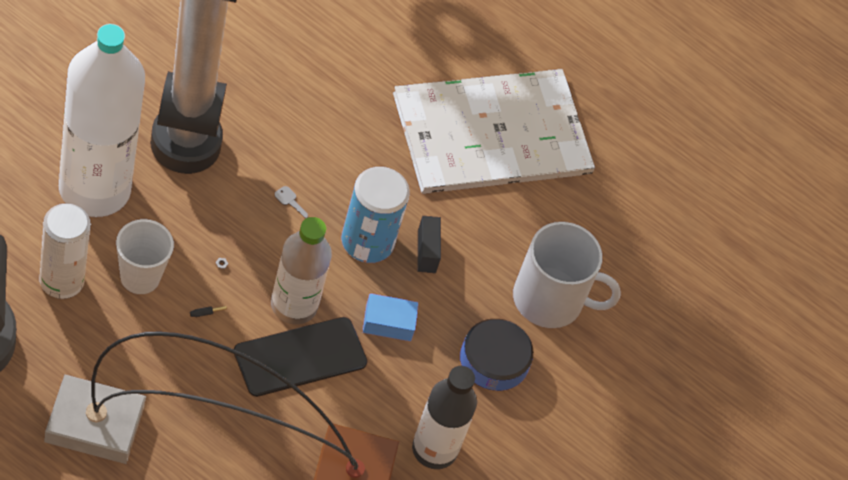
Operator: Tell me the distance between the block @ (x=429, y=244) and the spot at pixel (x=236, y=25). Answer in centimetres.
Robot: 41 cm
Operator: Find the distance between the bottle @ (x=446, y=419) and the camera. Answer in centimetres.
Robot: 278 cm
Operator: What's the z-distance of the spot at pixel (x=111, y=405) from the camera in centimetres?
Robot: 282 cm
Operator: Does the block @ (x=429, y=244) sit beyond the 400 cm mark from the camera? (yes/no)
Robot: No
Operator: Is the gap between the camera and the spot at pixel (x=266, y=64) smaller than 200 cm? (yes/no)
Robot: No
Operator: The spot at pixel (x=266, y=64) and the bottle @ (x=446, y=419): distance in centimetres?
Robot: 61 cm
